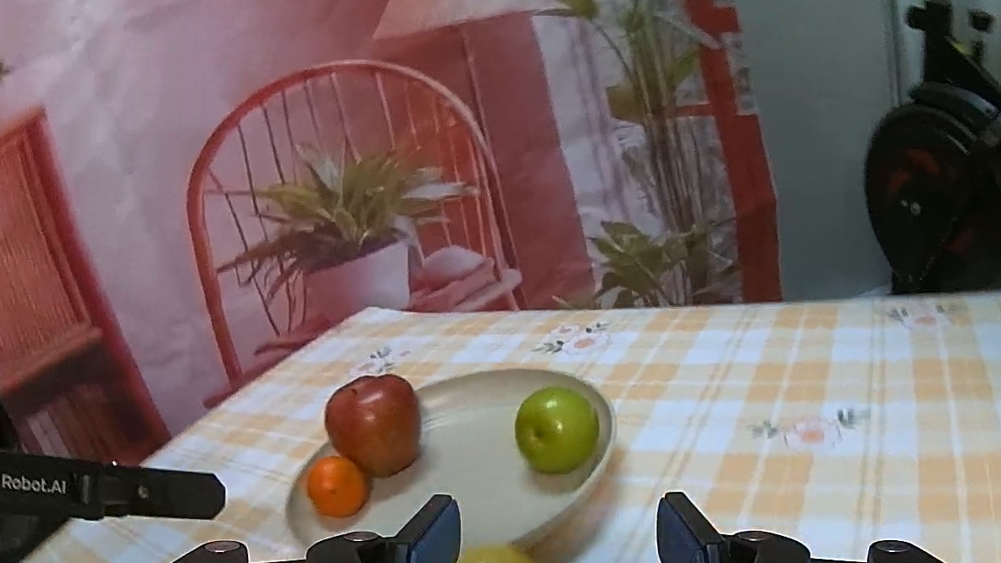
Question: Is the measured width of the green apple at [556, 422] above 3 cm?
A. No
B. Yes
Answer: B

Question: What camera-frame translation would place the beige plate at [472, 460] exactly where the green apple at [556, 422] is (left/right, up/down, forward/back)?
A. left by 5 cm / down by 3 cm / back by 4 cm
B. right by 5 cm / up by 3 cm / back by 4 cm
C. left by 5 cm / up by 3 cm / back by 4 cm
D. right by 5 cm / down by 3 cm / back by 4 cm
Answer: B

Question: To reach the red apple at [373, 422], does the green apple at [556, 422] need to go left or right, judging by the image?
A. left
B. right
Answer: A

